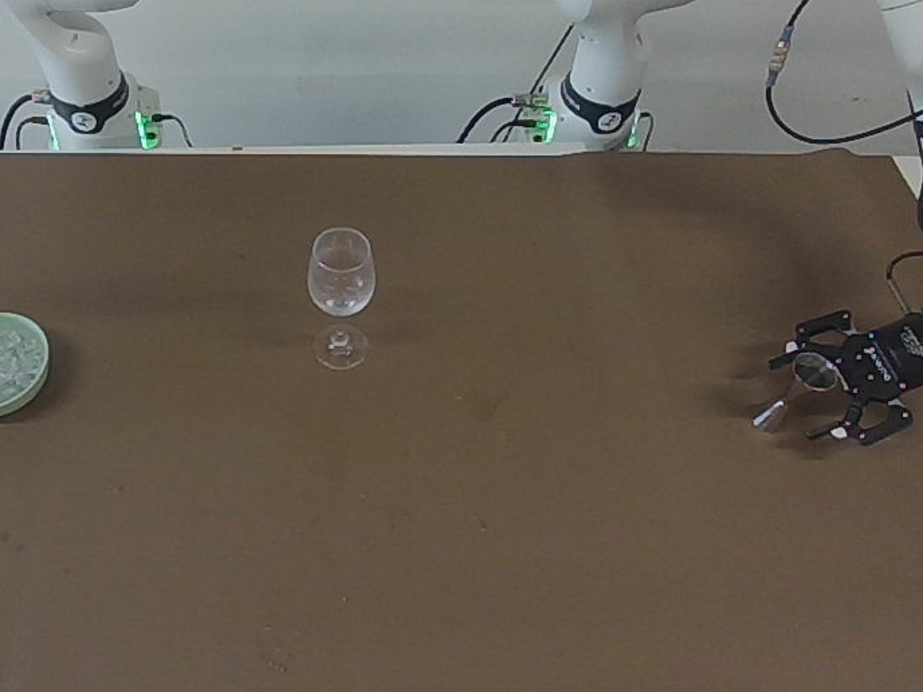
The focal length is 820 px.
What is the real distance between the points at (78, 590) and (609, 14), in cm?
98.5
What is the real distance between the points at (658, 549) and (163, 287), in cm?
68.4
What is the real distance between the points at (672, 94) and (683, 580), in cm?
142.7
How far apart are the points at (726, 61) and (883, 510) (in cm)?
128.8
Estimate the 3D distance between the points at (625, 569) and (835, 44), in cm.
156.2
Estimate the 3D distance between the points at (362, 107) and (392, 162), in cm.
76.9
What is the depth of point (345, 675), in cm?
81.9
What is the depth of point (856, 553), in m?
0.902
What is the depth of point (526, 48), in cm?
184.7
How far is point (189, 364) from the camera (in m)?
1.025
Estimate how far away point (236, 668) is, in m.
0.821
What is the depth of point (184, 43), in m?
1.805
